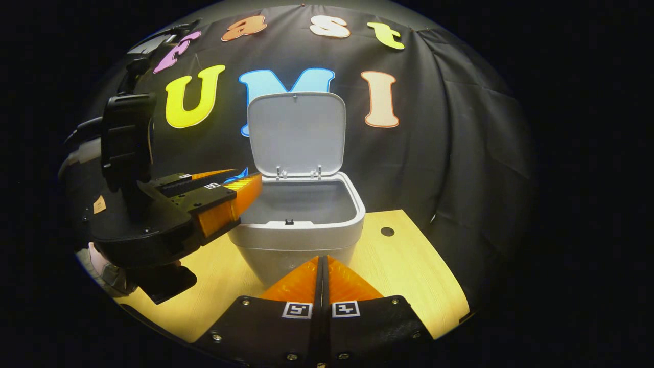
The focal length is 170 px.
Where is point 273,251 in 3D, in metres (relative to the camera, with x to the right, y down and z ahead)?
(-0.064, 0.095, 0.197)

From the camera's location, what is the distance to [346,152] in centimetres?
58.6

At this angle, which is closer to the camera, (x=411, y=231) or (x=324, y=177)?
(x=324, y=177)

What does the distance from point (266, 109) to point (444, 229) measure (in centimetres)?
94.6

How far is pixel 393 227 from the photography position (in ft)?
1.951

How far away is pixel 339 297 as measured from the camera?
78 millimetres

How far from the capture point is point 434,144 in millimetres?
595

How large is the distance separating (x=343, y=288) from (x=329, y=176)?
28.6 centimetres

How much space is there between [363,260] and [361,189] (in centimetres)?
33.3

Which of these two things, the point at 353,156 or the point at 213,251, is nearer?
the point at 213,251

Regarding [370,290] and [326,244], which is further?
[326,244]

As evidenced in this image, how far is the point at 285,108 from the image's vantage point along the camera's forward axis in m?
0.268

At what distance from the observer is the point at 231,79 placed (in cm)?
39.0

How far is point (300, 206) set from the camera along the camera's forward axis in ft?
1.274

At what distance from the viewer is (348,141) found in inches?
22.36

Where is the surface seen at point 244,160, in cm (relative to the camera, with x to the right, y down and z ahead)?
(-27.7, -11.6, 53.3)

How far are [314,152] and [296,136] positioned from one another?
53 mm
